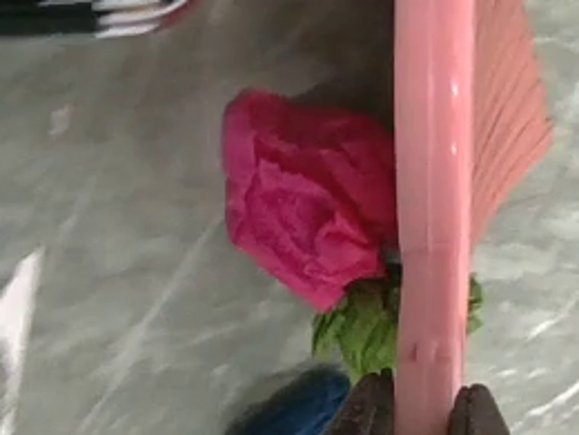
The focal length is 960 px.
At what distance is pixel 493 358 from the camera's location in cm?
28.6

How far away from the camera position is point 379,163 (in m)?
0.207

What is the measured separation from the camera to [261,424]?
24.5 centimetres

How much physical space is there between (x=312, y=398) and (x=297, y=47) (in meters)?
0.089

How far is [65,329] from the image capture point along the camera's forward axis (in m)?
0.214

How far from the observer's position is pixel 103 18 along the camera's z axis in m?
0.153

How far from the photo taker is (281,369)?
0.247m

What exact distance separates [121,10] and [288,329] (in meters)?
0.109

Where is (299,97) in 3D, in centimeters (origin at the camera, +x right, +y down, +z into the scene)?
(0.3, -2.6, 22.0)

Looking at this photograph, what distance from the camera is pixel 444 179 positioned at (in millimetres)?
132

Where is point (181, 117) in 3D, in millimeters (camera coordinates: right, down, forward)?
(-21, -20, 208)

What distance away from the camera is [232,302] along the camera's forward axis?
232mm

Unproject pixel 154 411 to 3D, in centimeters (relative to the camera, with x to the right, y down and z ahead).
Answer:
(-3.1, 4.6, 23.3)

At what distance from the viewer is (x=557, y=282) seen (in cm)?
28.8
